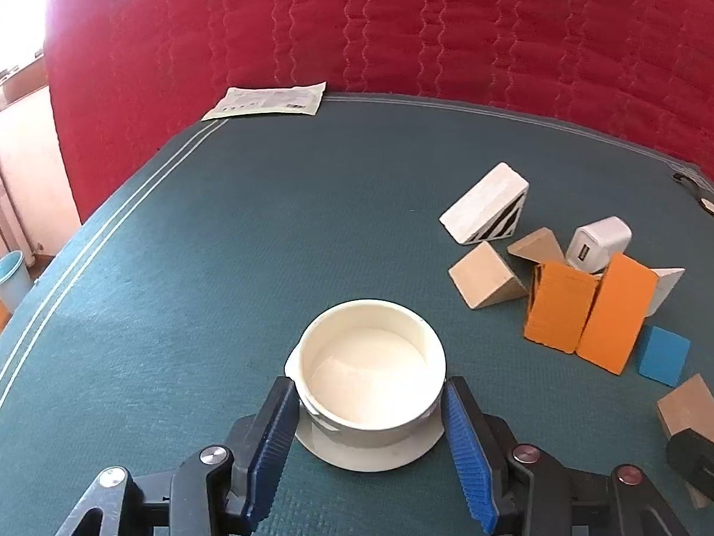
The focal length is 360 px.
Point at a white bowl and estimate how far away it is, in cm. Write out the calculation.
Position in the image: (366, 367)
Edge pixels: (365, 300), (365, 471)
Size in pixels = 471 - 300 = 171 px
True size ≈ 6.1 cm
Depth = focal length · true size / size in pixels = 360 · 6.1 / 171 = 12.8 cm
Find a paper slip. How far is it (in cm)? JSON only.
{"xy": [239, 101], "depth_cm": 40.5}
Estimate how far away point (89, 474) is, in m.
0.107
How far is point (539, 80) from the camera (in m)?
0.400
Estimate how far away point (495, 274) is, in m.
0.178
